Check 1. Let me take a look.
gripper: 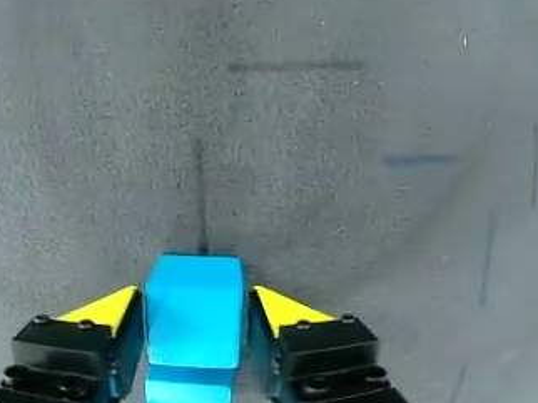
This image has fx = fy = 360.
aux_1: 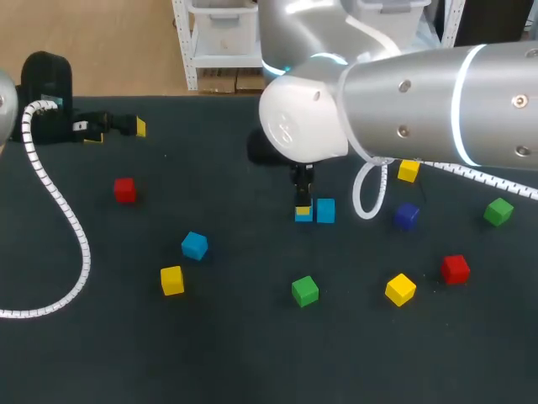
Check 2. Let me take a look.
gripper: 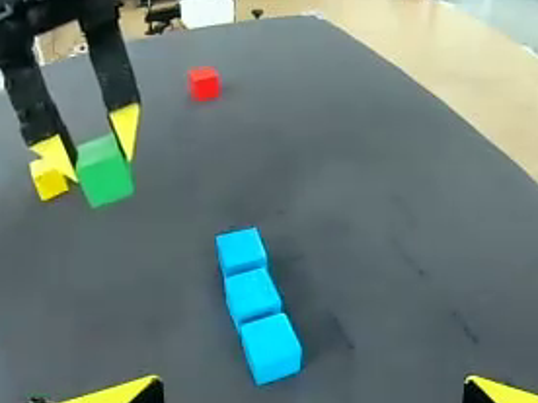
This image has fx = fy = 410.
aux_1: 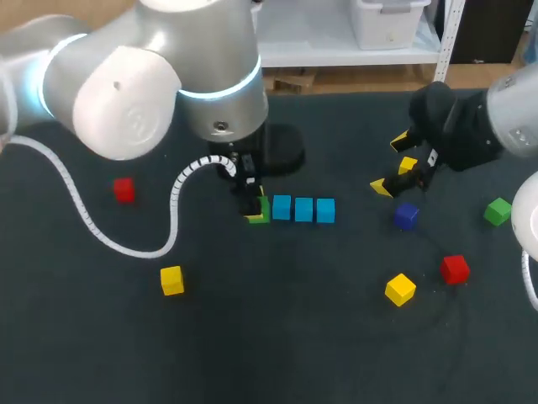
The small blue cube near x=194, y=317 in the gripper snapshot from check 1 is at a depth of 10.1 cm.
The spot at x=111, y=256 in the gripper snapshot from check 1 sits 12.5 cm from the camera.
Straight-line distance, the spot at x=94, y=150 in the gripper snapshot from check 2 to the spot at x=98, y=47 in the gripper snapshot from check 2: 6.6 cm.
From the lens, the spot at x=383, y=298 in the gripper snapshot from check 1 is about 13.8 cm away.
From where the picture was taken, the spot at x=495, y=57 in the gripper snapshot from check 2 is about 262.3 cm away.
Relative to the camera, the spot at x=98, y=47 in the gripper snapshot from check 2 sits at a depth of 20.4 cm.
